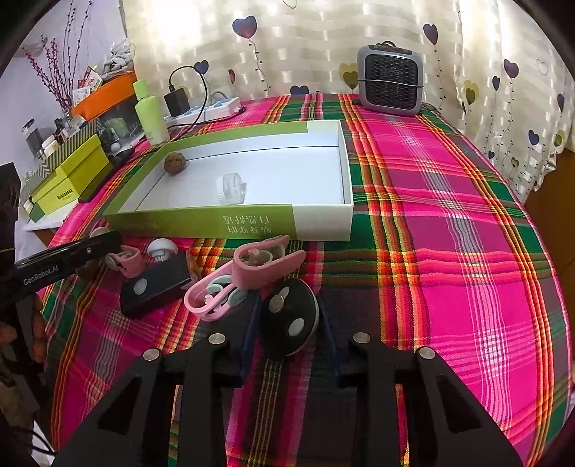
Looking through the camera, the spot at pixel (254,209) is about 0.142m away.
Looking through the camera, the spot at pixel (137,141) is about 0.482m away.
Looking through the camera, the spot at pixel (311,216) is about 0.139m away.
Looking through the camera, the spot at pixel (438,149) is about 0.231m away.
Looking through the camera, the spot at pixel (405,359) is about 0.063m away.
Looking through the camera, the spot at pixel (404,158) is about 0.219m away.
